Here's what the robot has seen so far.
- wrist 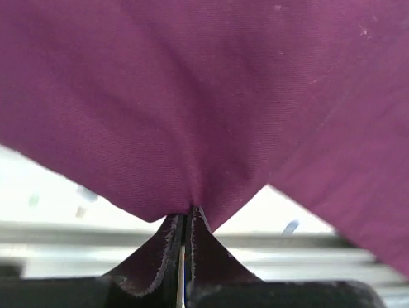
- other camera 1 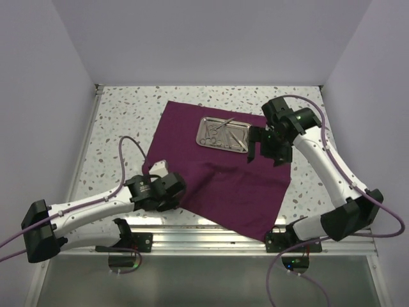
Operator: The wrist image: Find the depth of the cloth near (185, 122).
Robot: 6.9 in
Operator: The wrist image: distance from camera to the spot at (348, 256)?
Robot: 11.9 in
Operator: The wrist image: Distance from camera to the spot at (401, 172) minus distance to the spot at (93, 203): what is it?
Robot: 2.2 in
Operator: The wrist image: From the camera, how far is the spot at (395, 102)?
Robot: 9.5 in
